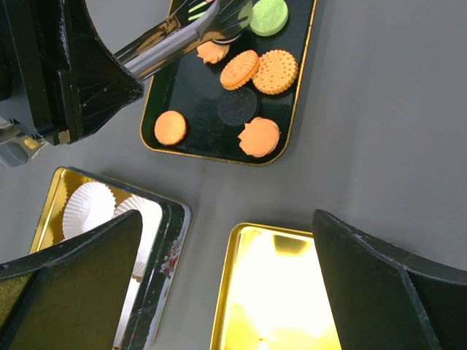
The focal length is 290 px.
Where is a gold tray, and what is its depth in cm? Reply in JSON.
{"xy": [273, 302], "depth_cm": 27.6}
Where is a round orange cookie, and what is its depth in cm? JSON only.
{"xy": [171, 124], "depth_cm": 34.0}
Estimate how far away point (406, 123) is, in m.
0.257
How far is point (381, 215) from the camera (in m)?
0.254
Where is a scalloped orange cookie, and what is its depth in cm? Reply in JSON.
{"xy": [278, 71], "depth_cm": 29.5}
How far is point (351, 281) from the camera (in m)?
0.102
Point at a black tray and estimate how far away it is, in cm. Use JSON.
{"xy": [187, 87], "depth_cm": 35.1}
